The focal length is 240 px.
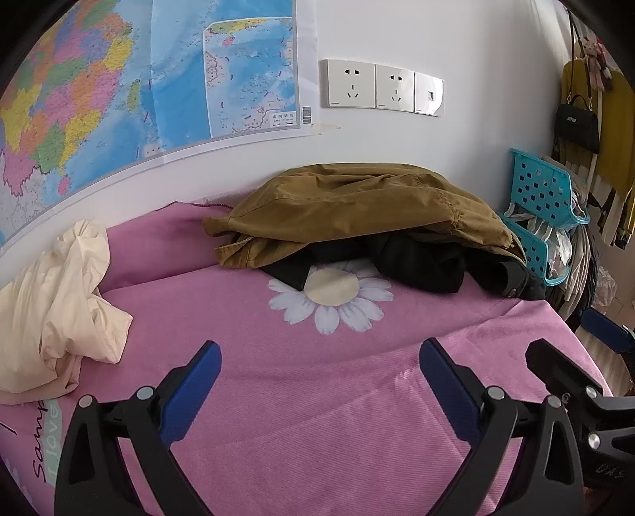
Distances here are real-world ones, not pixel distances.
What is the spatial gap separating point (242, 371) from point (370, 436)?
12.6 centimetres

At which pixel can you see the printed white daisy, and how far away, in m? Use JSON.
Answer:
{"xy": [331, 296], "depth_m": 0.275}

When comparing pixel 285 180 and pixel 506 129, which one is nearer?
pixel 285 180

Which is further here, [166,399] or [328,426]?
[328,426]

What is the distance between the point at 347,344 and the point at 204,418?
0.151 meters

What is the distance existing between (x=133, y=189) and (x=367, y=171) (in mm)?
378

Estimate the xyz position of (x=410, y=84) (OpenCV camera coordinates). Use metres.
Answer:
(0.166, -0.341, 0.322)

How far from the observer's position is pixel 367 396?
182 millimetres

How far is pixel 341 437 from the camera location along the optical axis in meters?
0.155

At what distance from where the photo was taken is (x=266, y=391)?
0.189 m

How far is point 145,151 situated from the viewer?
256mm

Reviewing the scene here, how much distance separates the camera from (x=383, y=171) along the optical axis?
36.5 cm

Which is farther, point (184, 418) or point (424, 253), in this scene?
point (424, 253)

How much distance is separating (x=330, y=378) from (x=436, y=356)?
0.128m

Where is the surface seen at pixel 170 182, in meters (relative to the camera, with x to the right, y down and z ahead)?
(-0.228, -0.136, 0.303)

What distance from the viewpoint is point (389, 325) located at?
0.240 m

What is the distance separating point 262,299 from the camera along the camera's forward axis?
27.1cm

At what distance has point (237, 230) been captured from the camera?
0.291 metres
